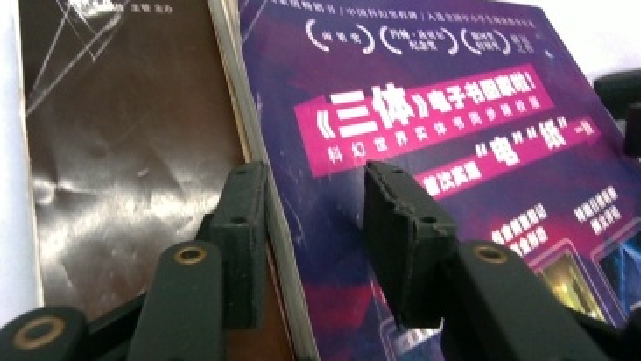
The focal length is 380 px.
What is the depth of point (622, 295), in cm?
12.7
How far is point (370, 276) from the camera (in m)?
0.097
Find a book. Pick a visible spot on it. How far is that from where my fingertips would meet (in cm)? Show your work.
Where the fingertips would meet: at (316, 192), depth ≈ 11.4 cm
Book: at (133, 144), depth ≈ 11.1 cm
Ahead = object depth − fingertip depth = 11.1 − 11.4 = -0.3 cm
Right of the fingertips ≈ -5.4 cm
Down from the fingertips ≈ -1.4 cm
Distance = √(ahead² + right² + down²) = √((-0.3)² + (-5.4)² + (-1.4)²) = 5.6 cm
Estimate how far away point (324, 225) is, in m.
0.099
